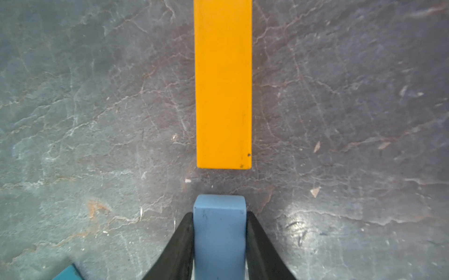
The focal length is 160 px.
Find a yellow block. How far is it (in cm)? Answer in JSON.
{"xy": [223, 40], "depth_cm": 7.8}
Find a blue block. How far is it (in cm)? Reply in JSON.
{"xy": [219, 211], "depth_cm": 8.5}
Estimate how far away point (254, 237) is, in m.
0.07
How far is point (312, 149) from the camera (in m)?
0.09
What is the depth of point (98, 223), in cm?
11.6
